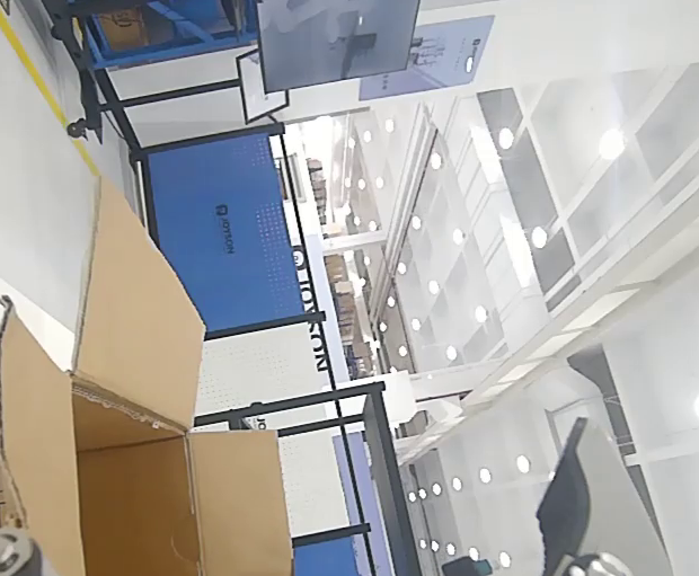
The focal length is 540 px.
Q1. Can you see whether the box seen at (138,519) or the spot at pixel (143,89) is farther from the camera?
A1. The spot at pixel (143,89)

